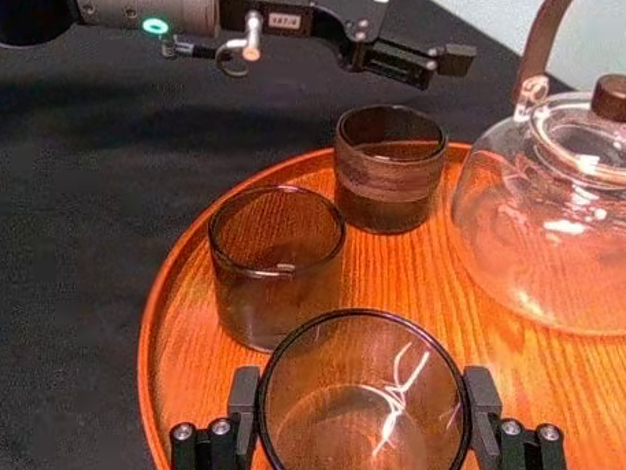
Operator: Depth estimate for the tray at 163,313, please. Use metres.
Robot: 0.299 m.
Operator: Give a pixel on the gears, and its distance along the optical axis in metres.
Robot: No gears in this image.
